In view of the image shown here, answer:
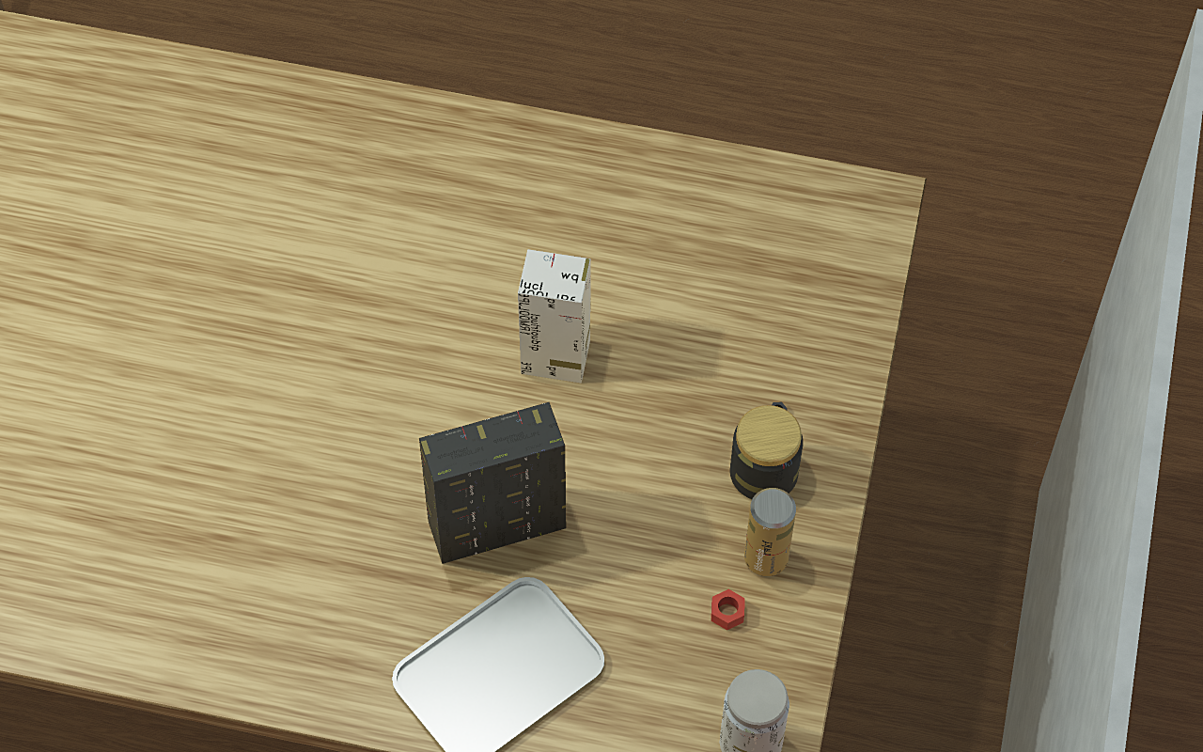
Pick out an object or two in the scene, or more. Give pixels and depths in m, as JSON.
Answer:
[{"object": "box", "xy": [554, 315], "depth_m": 3.070}]

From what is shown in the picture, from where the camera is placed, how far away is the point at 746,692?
2.841 m

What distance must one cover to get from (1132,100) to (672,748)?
6.214 ft

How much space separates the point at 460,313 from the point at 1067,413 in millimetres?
1006

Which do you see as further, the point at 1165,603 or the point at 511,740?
the point at 1165,603

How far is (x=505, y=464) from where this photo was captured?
290.9cm

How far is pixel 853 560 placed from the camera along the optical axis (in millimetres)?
3076

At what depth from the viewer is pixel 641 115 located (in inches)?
172.15

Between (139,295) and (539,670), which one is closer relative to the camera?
(539,670)

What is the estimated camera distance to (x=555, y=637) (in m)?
3.018

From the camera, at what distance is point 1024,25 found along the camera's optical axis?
447.6 centimetres

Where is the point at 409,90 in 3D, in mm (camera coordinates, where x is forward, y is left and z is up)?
(3426, 257, 381)

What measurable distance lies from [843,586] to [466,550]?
45.1cm

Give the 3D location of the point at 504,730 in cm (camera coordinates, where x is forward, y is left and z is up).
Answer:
(295.8, 11.2, -40.9)

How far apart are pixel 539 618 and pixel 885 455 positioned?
1147 millimetres

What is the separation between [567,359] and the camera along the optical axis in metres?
3.154

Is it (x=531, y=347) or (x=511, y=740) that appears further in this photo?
(x=531, y=347)

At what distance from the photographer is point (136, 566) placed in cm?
306.5
